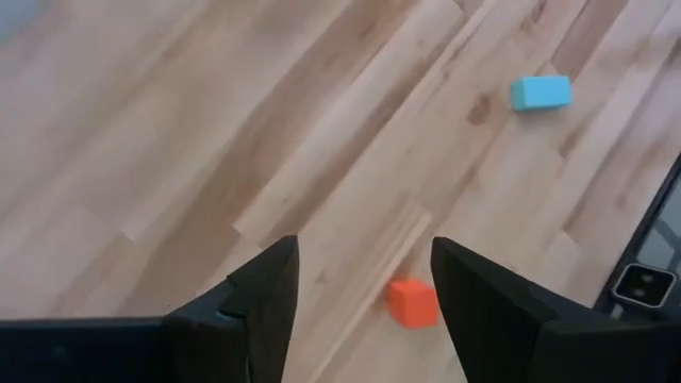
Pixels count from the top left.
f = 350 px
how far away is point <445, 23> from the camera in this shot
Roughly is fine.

Somewhere near 31 cm.

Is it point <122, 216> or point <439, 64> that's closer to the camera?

Point <122, 216>.

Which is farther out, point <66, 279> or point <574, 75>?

Farther: point <574, 75>

